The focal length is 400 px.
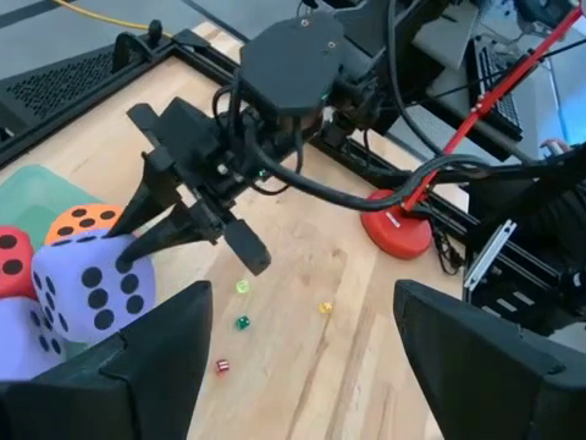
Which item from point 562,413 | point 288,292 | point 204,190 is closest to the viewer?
point 562,413

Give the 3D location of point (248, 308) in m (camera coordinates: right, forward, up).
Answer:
(-0.062, 0.541, -0.122)

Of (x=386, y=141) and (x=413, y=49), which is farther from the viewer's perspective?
(x=413, y=49)

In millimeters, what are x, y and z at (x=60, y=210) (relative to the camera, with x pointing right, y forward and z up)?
(-304, 496, 12)

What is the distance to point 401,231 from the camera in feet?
2.432

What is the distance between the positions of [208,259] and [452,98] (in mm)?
875

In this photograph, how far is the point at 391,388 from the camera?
57.3cm

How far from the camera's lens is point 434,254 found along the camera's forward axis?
79.0 cm

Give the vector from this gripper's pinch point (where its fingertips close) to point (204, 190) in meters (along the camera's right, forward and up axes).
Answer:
(-0.073, 0.200, 0.044)

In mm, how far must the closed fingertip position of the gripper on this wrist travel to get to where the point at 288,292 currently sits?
484

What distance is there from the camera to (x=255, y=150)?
29.1 centimetres

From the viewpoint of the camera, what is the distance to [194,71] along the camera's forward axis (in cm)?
78.1

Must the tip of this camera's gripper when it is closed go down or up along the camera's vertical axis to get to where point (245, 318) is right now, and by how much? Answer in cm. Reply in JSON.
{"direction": "down", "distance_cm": 11.1}

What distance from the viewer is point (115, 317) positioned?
31.2cm

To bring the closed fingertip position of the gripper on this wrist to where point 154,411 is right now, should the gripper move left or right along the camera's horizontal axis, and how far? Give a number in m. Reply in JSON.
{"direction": "left", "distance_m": 0.026}

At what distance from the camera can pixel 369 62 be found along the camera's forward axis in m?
0.339

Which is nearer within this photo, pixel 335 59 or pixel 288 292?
pixel 335 59

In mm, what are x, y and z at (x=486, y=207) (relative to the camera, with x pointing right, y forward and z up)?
(442, 932, 29)

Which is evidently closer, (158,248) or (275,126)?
(275,126)

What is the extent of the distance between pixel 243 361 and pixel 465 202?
673 millimetres

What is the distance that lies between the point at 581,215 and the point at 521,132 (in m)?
0.572

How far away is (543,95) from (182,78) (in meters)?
3.729

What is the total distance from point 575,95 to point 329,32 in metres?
4.251

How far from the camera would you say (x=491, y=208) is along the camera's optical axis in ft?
3.025

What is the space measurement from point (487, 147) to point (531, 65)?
45.9cm

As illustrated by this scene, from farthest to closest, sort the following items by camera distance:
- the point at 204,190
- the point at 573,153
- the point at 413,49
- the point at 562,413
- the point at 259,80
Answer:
the point at 413,49 → the point at 573,153 → the point at 204,190 → the point at 259,80 → the point at 562,413

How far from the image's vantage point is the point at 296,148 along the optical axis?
12.81 inches
